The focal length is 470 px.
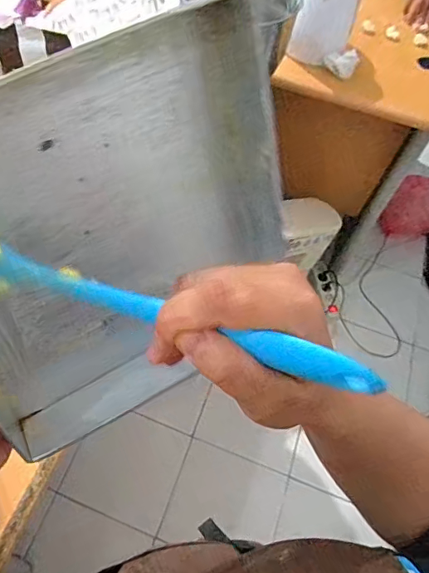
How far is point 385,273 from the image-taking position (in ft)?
5.914

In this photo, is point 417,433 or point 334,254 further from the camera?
point 334,254

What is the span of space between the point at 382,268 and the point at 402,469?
151.7 centimetres

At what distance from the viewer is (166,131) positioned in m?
0.302

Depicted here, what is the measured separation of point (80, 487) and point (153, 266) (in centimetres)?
110.9

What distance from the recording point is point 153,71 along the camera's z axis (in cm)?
27.9

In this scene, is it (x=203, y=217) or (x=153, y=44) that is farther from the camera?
(x=203, y=217)

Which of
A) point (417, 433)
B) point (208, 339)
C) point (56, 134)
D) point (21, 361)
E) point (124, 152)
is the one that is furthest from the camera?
point (417, 433)

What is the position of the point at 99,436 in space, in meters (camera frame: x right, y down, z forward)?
(-0.330, 0.421, 1.273)

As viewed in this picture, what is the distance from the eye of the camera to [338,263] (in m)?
1.717

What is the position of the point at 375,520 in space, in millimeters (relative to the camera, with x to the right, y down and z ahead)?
(118, 178, 372)

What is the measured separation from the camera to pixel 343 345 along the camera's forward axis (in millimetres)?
1635

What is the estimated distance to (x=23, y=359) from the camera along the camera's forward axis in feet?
1.053

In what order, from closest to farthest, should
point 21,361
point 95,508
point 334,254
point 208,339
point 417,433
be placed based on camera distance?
point 208,339, point 21,361, point 417,433, point 95,508, point 334,254

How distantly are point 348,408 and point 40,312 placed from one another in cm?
24.5

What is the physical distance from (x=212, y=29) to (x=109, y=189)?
0.354ft

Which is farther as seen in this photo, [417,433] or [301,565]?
[417,433]

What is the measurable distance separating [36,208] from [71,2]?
104.4cm

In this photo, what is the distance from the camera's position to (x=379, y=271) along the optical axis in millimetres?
1800

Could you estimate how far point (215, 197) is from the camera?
1.132 ft

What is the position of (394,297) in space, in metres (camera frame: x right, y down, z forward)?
(0.609, 0.046, 1.775)

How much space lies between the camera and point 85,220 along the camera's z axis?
0.971ft

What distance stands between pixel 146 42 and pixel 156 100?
3.1 centimetres
